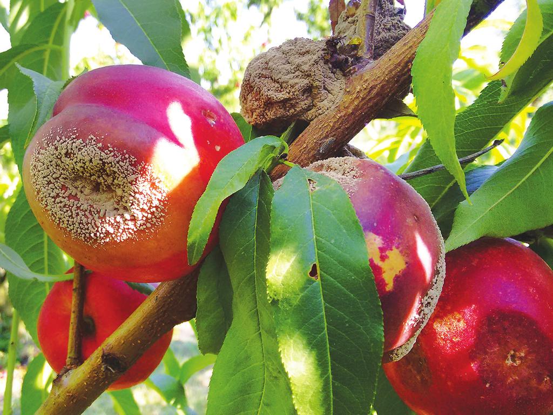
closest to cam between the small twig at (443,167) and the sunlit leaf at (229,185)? The sunlit leaf.
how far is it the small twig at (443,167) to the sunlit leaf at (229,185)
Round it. 0.08 metres.
